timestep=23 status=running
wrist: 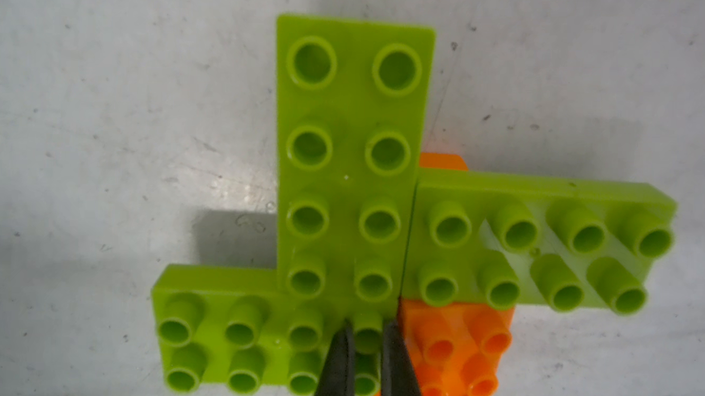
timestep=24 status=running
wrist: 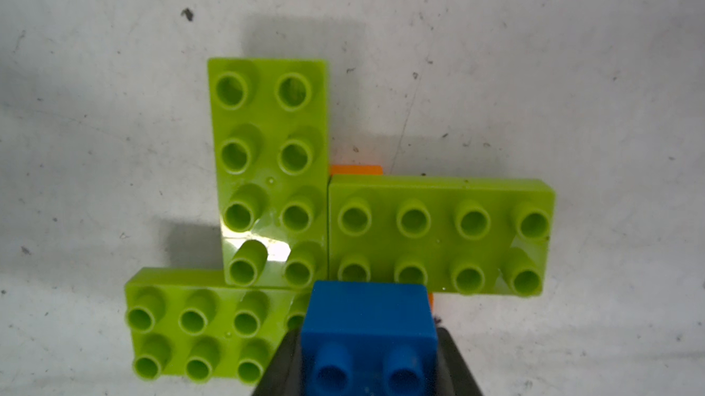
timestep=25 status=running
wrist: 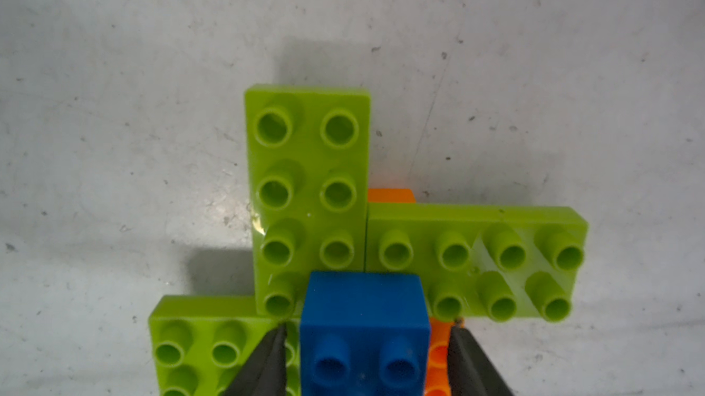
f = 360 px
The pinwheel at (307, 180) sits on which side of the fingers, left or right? left
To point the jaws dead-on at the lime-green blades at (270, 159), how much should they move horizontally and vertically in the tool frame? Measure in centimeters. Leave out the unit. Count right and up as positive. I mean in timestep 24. [-2.9, +4.1]
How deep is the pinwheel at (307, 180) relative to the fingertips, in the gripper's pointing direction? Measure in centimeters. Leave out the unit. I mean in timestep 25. 1.6
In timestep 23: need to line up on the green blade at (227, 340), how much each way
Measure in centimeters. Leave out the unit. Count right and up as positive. [-3.7, +0.7]
